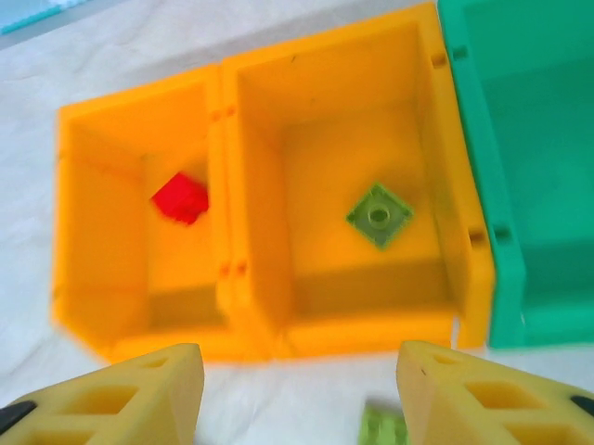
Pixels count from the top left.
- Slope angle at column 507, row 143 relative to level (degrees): 1°
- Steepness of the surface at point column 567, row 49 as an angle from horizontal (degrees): 89°
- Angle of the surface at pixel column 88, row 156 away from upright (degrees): 2°
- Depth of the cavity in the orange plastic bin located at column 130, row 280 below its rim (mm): 76 mm
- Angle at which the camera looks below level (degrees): 72°
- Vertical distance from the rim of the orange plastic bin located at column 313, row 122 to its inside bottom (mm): 75 mm
